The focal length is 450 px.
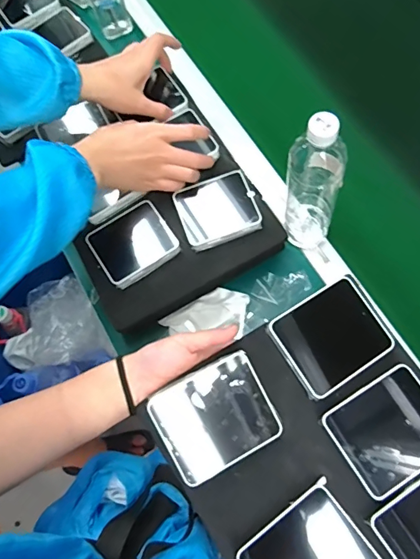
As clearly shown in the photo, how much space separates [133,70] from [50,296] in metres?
0.459

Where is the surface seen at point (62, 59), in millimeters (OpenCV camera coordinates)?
(-175, -262, 556)

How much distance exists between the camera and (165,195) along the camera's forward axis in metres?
0.616

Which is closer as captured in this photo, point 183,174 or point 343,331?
point 183,174

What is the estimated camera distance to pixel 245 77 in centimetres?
128.4

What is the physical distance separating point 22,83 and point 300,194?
1.223 ft

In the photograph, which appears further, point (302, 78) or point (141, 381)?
point (302, 78)

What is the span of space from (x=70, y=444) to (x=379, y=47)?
6.978 ft

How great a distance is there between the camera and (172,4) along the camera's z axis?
3.845ft

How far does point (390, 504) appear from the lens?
14.59 inches

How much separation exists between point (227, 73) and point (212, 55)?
63 millimetres

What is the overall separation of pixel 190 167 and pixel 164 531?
0.435 meters

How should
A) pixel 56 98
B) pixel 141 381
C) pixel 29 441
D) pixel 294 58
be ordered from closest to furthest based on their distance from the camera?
pixel 29 441, pixel 141 381, pixel 56 98, pixel 294 58

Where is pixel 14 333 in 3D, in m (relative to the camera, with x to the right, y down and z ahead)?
(-0.404, 0.113, 0.945)

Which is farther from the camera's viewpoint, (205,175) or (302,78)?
(302,78)

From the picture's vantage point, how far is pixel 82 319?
0.795 m

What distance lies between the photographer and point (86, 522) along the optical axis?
425 mm

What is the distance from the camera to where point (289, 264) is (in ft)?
2.128

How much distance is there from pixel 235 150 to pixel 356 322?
1.170ft

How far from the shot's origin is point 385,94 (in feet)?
6.530

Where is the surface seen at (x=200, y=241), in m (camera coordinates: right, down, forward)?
(-0.011, -0.048, 0.583)

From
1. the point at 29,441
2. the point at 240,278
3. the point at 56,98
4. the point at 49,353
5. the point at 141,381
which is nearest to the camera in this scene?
the point at 29,441

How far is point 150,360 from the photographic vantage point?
40.2 centimetres
